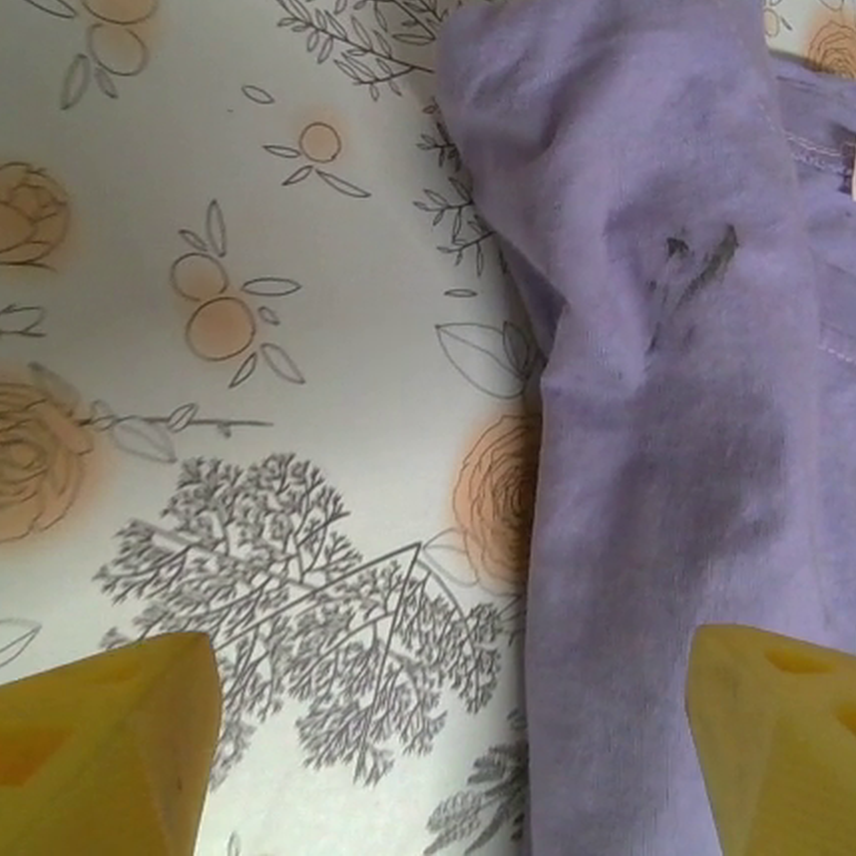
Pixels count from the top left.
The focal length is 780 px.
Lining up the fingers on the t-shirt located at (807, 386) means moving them 7.0 centimeters to the right and 0.4 centimeters up.
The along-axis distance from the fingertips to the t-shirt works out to 6.7 centimeters.
